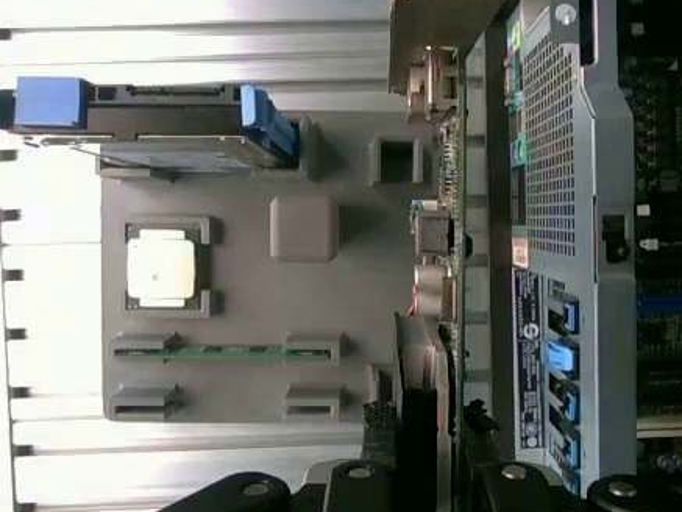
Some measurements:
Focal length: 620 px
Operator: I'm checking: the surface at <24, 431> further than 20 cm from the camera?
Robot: yep
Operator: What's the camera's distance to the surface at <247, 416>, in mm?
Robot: approximately 424 mm
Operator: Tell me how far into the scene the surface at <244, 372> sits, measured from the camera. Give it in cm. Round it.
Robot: approximately 42 cm
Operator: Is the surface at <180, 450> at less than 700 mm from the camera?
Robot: yep
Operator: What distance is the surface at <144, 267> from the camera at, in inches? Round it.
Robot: approximately 16 in
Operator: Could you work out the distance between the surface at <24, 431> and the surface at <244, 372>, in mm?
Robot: approximately 160 mm
